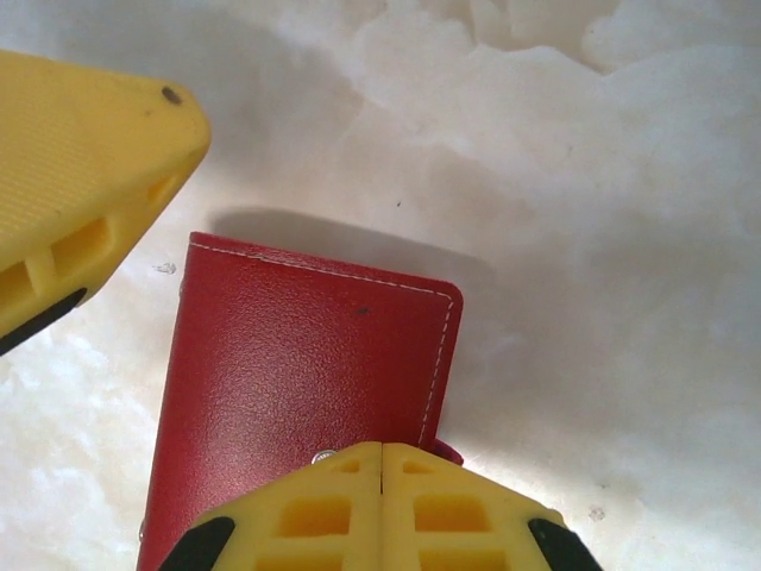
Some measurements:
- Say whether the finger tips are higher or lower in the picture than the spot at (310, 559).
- Higher
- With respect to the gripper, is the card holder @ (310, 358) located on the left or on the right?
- Left
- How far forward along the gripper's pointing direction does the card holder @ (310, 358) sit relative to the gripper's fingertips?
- Approximately 0.029 metres
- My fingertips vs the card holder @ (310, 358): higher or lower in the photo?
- Lower
